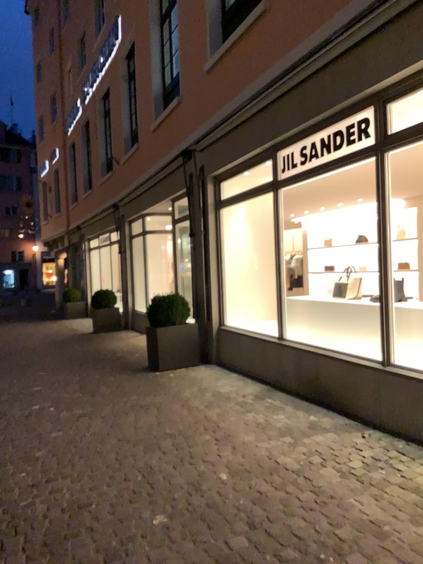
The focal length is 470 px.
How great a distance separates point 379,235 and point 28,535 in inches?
119

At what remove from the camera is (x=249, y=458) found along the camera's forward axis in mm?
3162

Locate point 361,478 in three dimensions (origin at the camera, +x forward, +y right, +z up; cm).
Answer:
(276, 89, -119)

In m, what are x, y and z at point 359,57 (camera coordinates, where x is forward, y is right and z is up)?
(3.53, 1.12, 1.64)

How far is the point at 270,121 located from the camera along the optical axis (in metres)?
4.85

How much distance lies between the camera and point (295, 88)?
438 cm

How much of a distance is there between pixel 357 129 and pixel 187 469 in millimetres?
2895

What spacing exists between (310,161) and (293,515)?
10.5 feet

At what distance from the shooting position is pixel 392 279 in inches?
143

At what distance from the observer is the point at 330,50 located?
3693 mm

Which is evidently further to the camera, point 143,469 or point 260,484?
point 143,469

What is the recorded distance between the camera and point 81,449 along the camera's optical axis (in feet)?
11.7

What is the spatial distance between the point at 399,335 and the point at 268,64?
9.73 ft

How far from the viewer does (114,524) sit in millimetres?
2461

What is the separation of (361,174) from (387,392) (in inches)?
76.5

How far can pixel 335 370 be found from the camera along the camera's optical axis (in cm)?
417

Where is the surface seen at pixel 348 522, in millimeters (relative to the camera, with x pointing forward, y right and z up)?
(2318, 680, -1219)

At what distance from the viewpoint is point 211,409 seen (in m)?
4.32

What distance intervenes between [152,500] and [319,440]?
1.33 m
